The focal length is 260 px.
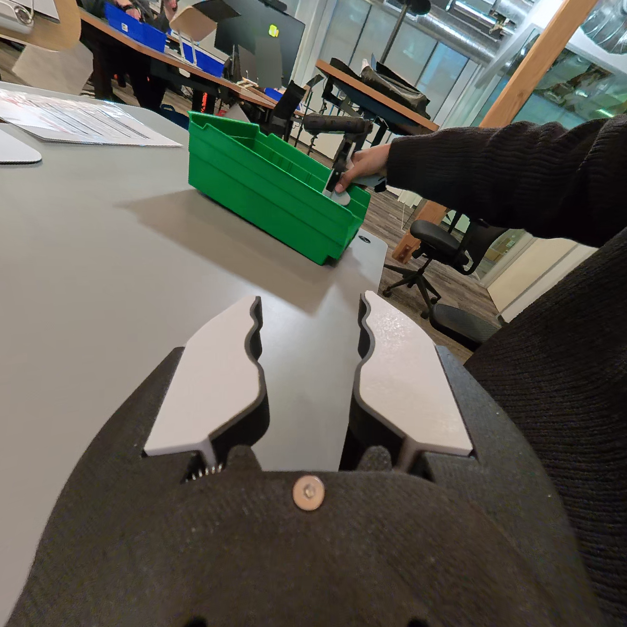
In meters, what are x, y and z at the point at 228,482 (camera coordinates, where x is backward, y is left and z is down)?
(-0.051, 0.017, 0.033)

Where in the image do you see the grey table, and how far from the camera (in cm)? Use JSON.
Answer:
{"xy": [102, 258], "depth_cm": 25.7}

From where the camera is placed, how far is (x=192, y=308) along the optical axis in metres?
0.257

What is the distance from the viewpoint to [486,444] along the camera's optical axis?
0.061 m

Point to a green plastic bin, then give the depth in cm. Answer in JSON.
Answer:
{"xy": [258, 190], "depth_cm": 41.3}

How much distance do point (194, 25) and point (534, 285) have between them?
3.712 meters

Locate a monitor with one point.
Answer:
[261, 44]

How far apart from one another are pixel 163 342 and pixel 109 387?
0.164 feet

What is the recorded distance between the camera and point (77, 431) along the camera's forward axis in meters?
0.152

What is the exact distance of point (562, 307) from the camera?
10.63 inches

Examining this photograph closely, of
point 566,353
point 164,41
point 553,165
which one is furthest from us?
point 164,41

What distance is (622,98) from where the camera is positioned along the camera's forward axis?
3221 millimetres

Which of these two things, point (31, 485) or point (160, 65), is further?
point (160, 65)

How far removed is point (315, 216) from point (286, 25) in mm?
6606

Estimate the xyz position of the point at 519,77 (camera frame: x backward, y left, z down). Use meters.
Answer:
(-2.034, -1.594, -1.824)

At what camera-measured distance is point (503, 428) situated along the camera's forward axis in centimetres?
6.4

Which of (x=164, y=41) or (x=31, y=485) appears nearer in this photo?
(x=31, y=485)

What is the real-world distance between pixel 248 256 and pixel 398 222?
182.37 inches

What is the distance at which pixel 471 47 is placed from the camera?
429.2 cm

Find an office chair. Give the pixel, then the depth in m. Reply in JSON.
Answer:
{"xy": [437, 251], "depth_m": 2.016}

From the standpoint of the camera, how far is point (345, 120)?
489mm
